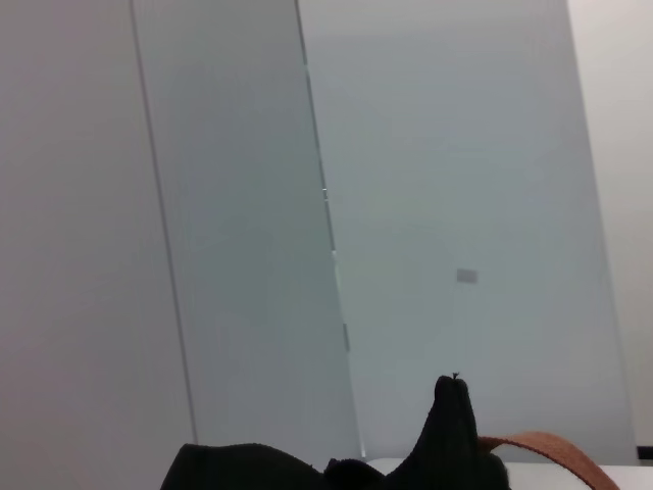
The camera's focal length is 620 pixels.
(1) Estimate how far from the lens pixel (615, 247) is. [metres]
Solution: Approx. 2.172 metres.
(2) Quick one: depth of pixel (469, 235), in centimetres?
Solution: Approx. 93.8 centimetres.
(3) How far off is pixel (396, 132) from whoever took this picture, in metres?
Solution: Approx. 0.965 metres.
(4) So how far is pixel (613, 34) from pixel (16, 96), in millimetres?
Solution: Approx. 2120 millimetres.
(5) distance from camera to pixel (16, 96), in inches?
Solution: Approx. 20.2 inches.
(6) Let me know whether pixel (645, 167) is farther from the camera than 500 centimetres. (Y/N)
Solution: N.
